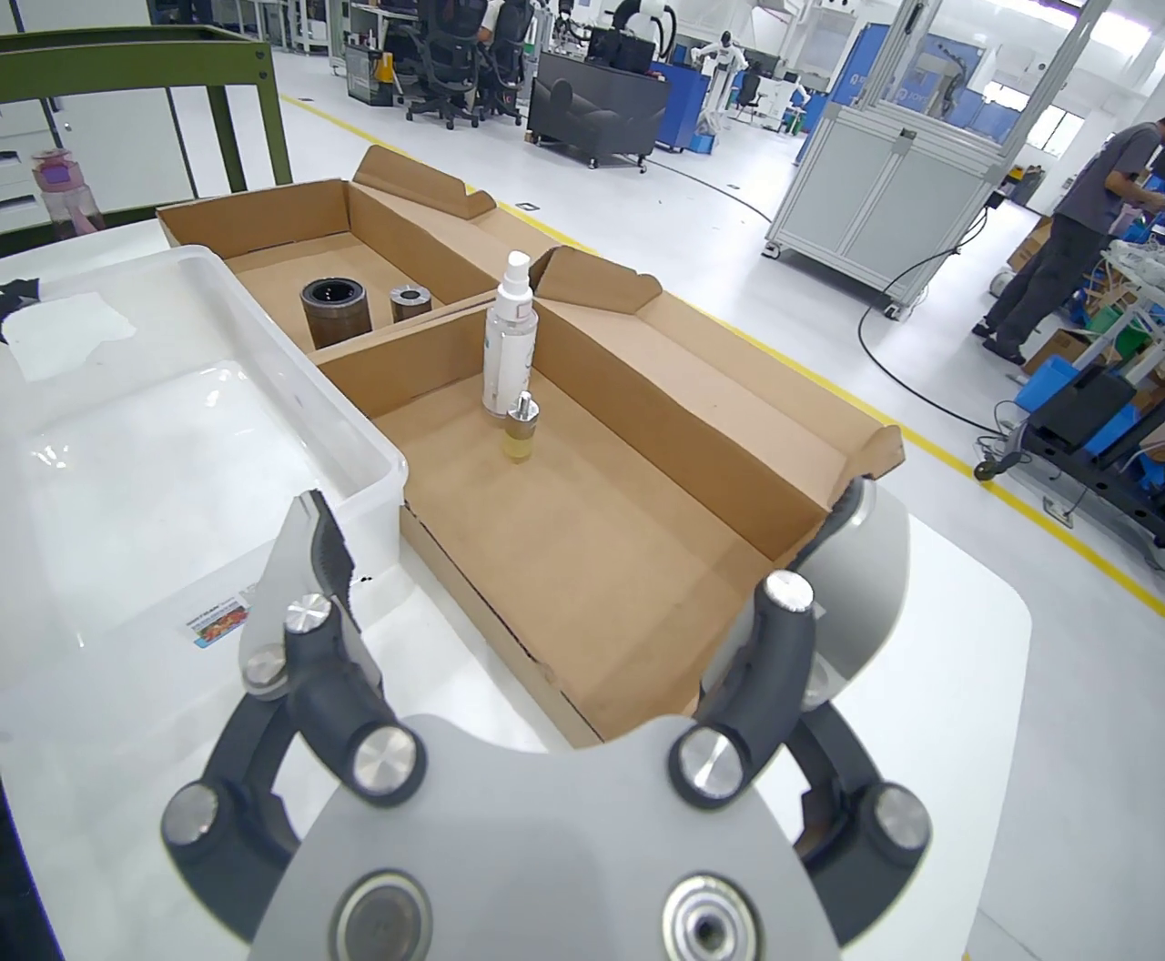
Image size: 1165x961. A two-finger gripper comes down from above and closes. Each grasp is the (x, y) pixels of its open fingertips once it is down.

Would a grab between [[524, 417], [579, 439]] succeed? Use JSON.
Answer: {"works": false, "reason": "finger_hits_object"}

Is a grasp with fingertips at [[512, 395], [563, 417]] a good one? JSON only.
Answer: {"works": false, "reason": "misses"}

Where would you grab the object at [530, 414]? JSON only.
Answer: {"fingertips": [[493, 426], [547, 433]]}

